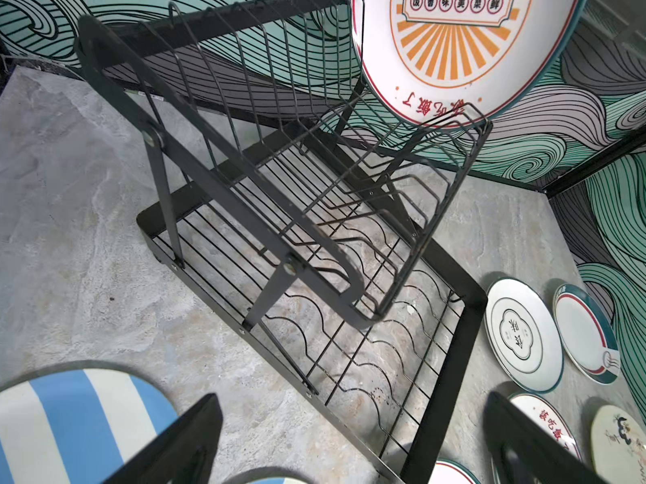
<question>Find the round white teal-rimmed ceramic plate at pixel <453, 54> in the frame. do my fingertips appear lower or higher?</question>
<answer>lower</answer>
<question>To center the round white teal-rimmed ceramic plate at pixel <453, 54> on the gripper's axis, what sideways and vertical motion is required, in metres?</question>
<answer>0.100 metres right, 0.124 metres up</answer>
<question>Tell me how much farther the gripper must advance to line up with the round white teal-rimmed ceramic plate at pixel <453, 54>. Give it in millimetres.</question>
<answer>256 millimetres</answer>
